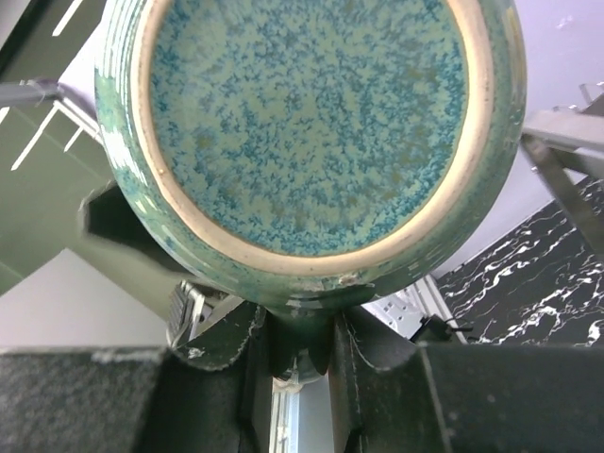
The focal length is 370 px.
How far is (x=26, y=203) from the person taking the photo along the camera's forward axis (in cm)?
231.6

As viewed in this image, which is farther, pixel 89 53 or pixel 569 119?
pixel 89 53

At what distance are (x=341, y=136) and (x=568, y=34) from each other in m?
0.900

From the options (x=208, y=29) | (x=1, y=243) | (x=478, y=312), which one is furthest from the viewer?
(x=1, y=243)

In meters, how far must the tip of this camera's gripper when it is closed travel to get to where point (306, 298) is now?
0.060

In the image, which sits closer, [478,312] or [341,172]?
[341,172]

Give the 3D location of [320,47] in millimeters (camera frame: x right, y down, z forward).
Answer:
(3, -40, 81)

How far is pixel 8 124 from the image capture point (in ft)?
7.052

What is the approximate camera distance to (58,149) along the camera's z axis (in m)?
2.232

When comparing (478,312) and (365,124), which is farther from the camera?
(478,312)

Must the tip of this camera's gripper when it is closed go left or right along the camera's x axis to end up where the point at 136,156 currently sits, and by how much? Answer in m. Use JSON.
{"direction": "left", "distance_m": 0.037}

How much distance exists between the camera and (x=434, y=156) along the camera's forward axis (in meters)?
0.085

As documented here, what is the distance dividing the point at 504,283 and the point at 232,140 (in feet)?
2.611

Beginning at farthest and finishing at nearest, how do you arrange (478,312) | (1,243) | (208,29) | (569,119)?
(1,243) > (478,312) > (569,119) > (208,29)

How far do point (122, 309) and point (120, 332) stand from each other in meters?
0.179

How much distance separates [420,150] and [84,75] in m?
0.891

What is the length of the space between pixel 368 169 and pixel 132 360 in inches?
2.58

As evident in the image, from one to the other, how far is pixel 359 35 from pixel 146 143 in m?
0.053

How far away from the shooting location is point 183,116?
0.271 ft

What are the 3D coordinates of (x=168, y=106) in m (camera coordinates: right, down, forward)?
(-0.031, -0.028, 0.082)

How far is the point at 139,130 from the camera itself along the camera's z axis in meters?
0.082

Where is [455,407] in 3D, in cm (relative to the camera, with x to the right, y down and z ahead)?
(1.2, 1.5, 3.0)

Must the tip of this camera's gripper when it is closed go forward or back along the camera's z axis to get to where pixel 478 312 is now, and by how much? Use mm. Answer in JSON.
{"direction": "forward", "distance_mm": 595}

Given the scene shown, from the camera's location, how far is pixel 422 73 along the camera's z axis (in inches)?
3.22

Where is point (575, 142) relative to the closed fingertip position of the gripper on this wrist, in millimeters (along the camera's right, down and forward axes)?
(181, -78, 94)

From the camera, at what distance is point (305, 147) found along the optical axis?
0.084 meters

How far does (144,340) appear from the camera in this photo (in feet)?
7.932
